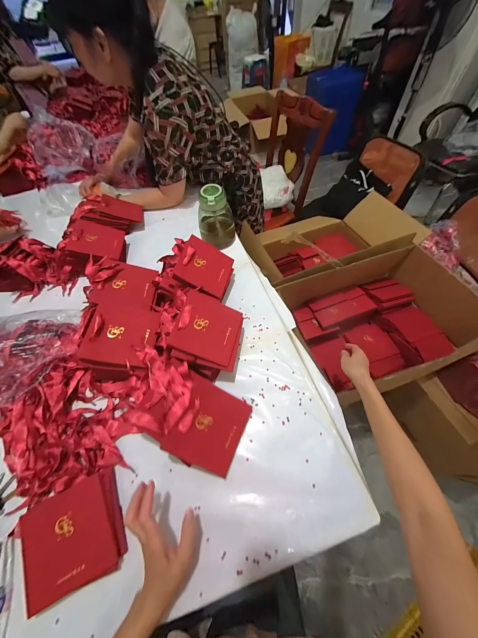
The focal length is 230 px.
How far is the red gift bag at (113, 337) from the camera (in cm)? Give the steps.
Endpoints: (80, 340), (156, 339)
True size: about 17.3 cm
Size in pixels = sqrt((156 - 80)^2 + (340 - 339)^2) = 76 px
Depth = focal length * true size / size in pixels = 230 * 17.3 / 76 = 52.4 cm
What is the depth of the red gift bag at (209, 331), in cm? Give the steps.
Endpoints: (170, 333), (235, 359)
True size: about 16.2 cm
Size in pixels = sqrt((235 - 170)^2 + (359 - 333)^2) = 70 px
Depth = focal length * true size / size in pixels = 230 * 16.2 / 70 = 53.2 cm
